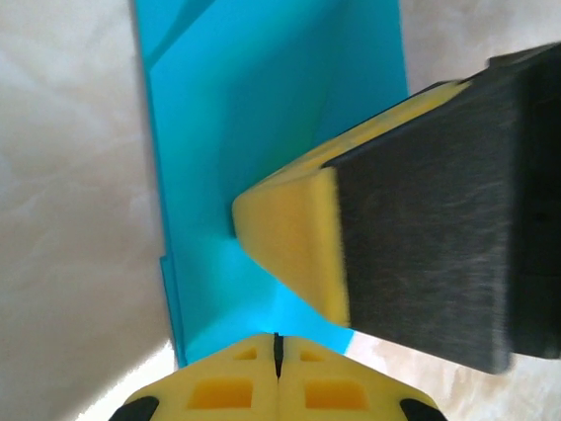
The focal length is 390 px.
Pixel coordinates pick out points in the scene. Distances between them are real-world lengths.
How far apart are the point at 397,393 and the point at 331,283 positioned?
24 millimetres

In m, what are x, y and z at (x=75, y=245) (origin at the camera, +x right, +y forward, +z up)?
(-0.046, 0.086, -0.008)

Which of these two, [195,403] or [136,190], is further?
[136,190]

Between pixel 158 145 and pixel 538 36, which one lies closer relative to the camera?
pixel 158 145

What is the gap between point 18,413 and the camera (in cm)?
8.2

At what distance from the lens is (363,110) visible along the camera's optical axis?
136 mm

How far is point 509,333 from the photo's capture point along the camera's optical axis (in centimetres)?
7.6

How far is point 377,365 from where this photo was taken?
155 mm

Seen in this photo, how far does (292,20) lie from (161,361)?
0.340ft

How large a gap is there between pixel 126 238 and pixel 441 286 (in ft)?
0.232

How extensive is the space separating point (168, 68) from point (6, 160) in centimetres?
4.1

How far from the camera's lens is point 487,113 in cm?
6.3

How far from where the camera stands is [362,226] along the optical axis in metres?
0.075

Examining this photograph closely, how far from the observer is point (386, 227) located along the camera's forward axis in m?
0.074

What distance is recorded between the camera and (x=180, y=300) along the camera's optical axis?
102 mm

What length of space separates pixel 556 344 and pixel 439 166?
0.048 m

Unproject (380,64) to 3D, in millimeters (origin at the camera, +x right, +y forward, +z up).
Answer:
(36, 139, 52)

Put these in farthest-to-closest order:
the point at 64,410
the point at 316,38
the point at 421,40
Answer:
the point at 421,40 → the point at 316,38 → the point at 64,410

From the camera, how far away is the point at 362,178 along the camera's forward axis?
0.072 m

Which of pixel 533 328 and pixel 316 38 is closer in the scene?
pixel 533 328

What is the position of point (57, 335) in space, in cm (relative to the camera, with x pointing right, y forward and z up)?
(-5.0, 8.6, -2.8)

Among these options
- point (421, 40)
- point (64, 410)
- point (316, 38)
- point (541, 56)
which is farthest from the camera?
point (421, 40)
